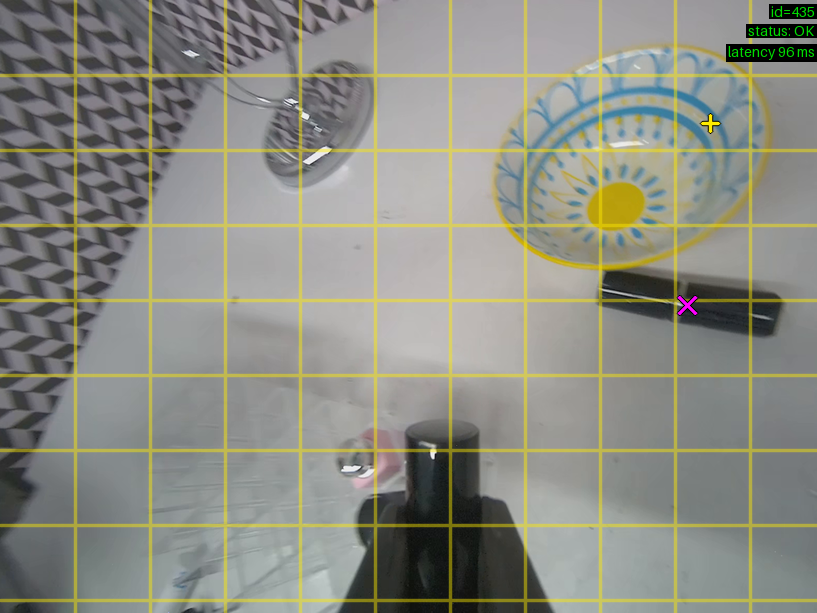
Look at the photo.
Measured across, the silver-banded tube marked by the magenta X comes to 2 centimetres.
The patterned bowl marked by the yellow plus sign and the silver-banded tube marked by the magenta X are 8 centimetres apart.
